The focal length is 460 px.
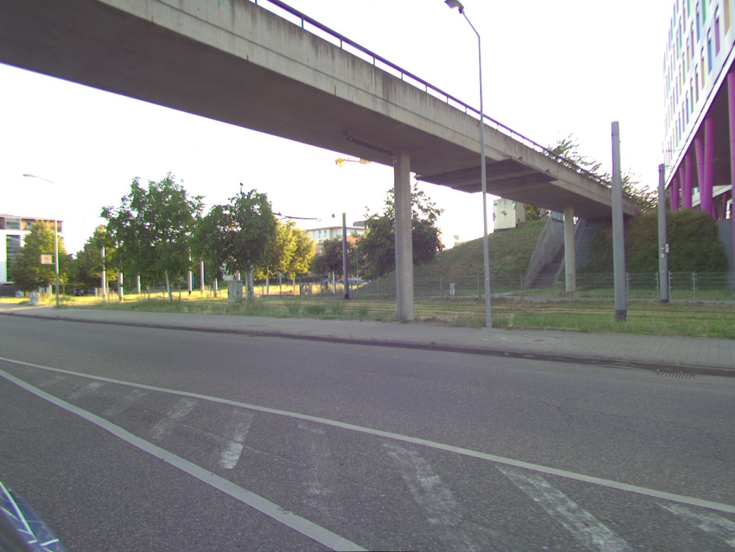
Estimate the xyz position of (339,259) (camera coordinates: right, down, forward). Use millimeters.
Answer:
(-2458, -1402, 40250)

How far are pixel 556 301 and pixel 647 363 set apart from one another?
1633 cm

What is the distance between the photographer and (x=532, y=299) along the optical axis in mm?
24977

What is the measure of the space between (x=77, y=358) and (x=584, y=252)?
35356 mm

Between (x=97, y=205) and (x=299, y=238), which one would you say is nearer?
(x=97, y=205)

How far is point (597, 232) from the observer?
36.8m

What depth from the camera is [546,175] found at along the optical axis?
20827mm

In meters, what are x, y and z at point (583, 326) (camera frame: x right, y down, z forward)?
(5.58, 1.28, 11.72)

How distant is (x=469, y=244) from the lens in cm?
4504

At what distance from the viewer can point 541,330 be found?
39.9 ft

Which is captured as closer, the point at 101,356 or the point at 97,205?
the point at 101,356

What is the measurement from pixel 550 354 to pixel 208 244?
1899 centimetres

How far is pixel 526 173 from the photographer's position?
20.4 m

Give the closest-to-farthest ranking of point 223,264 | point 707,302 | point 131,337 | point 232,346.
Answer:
point 232,346, point 131,337, point 707,302, point 223,264

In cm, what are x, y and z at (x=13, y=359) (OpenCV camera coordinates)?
(-712, 163, 937)

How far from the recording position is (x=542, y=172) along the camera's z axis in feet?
66.8

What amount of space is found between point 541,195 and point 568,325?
15394 mm

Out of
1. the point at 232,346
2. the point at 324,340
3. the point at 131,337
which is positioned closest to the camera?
the point at 232,346

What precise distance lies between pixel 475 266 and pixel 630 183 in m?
32.3

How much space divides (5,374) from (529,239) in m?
39.2

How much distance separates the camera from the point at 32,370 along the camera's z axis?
800 centimetres

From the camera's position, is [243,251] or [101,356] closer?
[101,356]

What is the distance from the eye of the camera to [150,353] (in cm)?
1009
